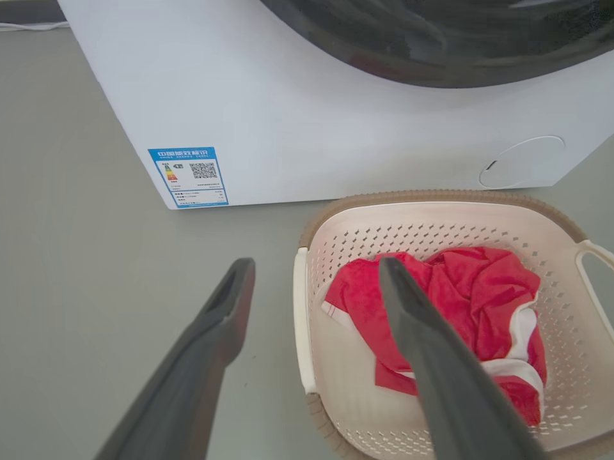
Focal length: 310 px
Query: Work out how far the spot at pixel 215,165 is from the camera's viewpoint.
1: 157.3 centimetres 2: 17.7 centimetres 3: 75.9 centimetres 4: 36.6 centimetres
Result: 4: 36.6 centimetres
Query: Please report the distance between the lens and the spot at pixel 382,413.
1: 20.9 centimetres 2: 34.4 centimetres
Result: 2: 34.4 centimetres
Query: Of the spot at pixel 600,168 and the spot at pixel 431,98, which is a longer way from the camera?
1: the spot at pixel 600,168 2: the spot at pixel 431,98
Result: 1: the spot at pixel 600,168
